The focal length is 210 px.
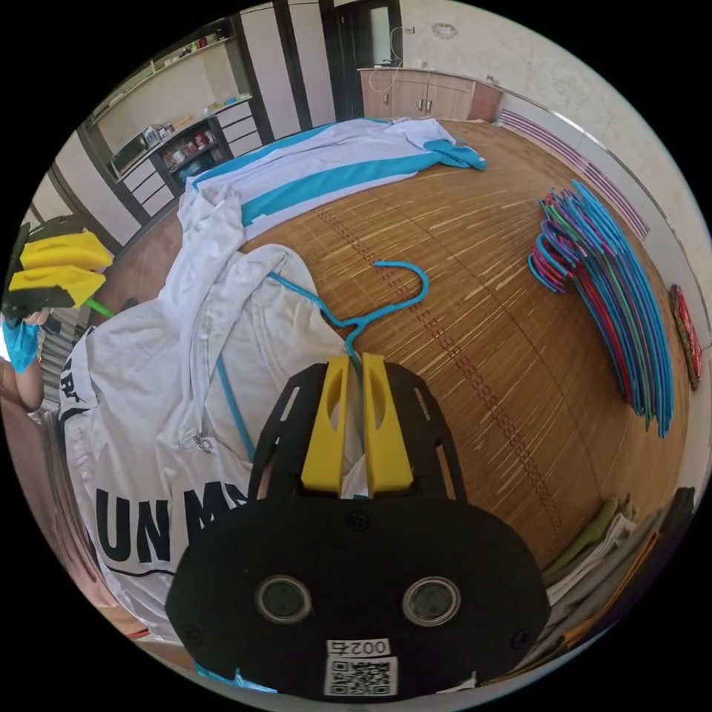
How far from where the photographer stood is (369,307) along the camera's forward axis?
0.271 m

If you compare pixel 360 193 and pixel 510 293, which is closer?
pixel 510 293

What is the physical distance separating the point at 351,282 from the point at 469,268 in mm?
189

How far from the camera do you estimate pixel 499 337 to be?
0.253 metres

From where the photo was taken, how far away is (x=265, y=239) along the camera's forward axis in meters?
0.324

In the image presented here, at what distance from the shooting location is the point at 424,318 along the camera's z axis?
0.264 meters

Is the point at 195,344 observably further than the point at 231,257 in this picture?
No

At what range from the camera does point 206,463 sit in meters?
0.211

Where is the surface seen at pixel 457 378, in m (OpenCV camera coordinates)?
(0.123, 0.024, 0.241)

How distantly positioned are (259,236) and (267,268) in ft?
0.394

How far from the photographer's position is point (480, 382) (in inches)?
9.37

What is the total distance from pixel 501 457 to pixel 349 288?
30.7cm

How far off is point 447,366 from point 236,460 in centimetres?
28.6

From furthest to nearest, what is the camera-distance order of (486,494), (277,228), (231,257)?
(277,228) > (231,257) > (486,494)

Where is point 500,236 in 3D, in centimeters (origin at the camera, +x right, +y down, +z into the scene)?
(28.2, -24.2, 31.0)

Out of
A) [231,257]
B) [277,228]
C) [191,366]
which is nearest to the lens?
[191,366]

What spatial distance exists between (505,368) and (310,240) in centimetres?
36.0

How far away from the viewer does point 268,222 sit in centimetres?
33.6

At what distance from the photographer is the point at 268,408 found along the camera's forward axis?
230 millimetres

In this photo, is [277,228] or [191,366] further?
[277,228]

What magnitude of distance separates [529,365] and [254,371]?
0.377 m

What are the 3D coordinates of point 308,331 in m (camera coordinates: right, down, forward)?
(-0.062, -0.035, 0.257)

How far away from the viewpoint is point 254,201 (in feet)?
1.189
